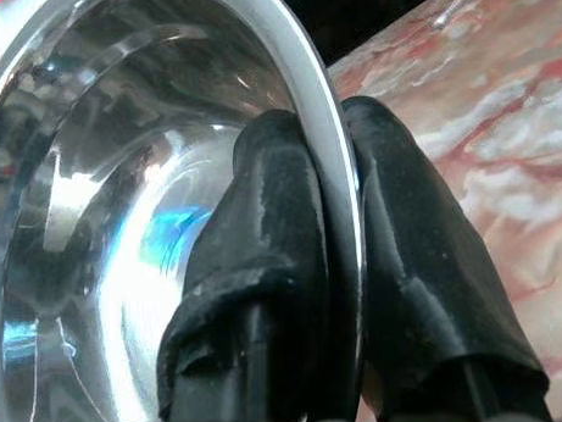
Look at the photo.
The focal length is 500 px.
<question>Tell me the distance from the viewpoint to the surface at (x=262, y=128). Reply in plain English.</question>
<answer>In this image, the depth of the surface at (x=262, y=128) is roughly 75 millimetres.</answer>
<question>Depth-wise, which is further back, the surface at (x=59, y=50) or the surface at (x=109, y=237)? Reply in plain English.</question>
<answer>In this photo, of the surface at (x=59, y=50) and the surface at (x=109, y=237), the more distant one is the surface at (x=109, y=237).</answer>
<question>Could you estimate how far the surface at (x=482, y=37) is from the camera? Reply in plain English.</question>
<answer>Relative to the camera, the surface at (x=482, y=37) sits at a depth of 474 millimetres.</answer>
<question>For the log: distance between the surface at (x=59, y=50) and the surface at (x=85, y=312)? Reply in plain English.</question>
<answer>The distance of the surface at (x=59, y=50) from the surface at (x=85, y=312) is about 81 millimetres.</answer>
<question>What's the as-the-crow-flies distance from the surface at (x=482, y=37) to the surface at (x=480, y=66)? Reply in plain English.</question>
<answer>Measured point to point, the surface at (x=482, y=37) and the surface at (x=480, y=66) are 63 millimetres apart.</answer>
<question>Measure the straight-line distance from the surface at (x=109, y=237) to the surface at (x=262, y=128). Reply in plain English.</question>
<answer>Taking depth into account, the surface at (x=109, y=237) and the surface at (x=262, y=128) are 104 millimetres apart.</answer>
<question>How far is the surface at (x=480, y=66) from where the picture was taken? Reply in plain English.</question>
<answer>The distance from the camera to the surface at (x=480, y=66) is 432 millimetres.</answer>
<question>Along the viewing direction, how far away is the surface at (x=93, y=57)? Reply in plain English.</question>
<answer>The camera is separated from the surface at (x=93, y=57) by 136 millimetres.</answer>
